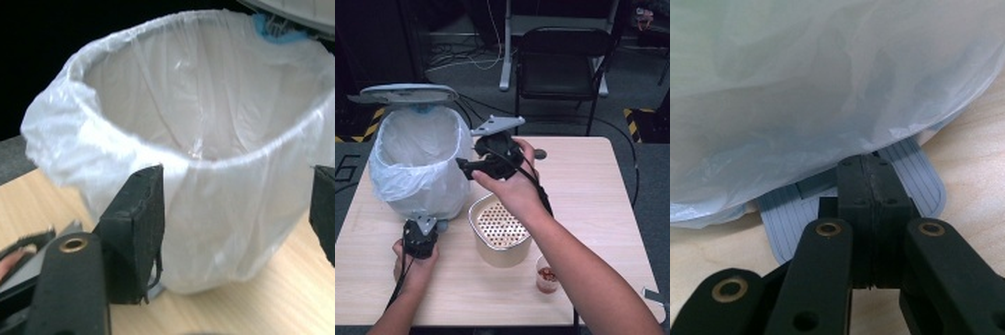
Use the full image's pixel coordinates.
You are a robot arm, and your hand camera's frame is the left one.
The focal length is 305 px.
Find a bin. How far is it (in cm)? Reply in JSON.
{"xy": [210, 105], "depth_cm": 37.6}
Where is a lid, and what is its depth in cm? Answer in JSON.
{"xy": [321, 14], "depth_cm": 24.9}
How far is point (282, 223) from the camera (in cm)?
26.0
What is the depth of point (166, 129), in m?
0.38
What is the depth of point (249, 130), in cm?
37.1
